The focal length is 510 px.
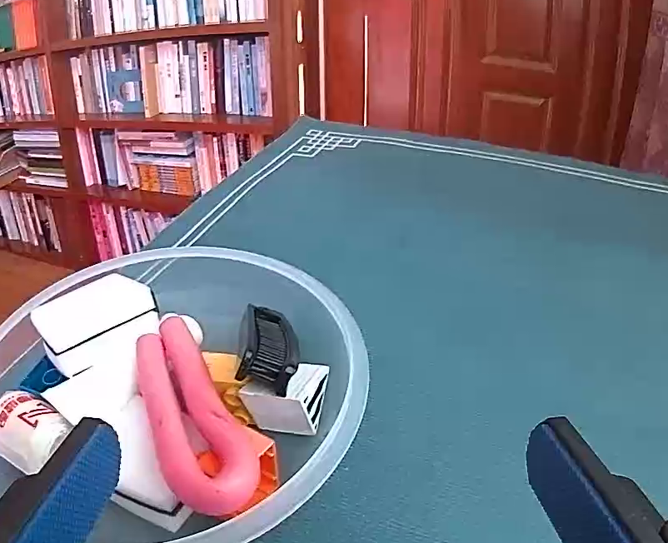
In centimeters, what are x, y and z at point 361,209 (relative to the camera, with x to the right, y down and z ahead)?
(2.4, -5.5, 45.3)

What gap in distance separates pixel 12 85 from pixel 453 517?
194.3cm

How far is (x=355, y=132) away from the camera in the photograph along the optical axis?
2.072 ft

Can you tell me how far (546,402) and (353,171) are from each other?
0.334m

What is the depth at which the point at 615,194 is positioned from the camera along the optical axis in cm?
48.2

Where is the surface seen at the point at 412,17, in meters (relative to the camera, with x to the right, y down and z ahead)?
(0.194, -0.616, 1.122)

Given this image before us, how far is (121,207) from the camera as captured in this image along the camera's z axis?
61.49 inches

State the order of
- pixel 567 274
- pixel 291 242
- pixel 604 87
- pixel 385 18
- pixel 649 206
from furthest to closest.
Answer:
pixel 385 18 > pixel 604 87 > pixel 649 206 > pixel 291 242 > pixel 567 274

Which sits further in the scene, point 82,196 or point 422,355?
point 82,196

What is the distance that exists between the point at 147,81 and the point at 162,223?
45.9 cm

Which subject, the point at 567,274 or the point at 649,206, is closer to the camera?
the point at 567,274

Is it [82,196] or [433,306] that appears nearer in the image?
[433,306]

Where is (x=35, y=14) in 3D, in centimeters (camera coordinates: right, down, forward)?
(-99.1, -86.6, 133.9)

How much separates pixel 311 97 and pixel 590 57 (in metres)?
0.715

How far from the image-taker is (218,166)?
4.520 feet

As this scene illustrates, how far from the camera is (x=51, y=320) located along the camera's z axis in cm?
24.0

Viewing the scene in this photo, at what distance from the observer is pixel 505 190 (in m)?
0.486

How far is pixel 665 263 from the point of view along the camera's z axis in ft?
1.220

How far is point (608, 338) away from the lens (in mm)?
302

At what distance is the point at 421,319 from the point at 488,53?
1010 millimetres

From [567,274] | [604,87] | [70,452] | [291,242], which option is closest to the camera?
[70,452]

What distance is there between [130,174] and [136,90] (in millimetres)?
280

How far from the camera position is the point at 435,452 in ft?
0.784
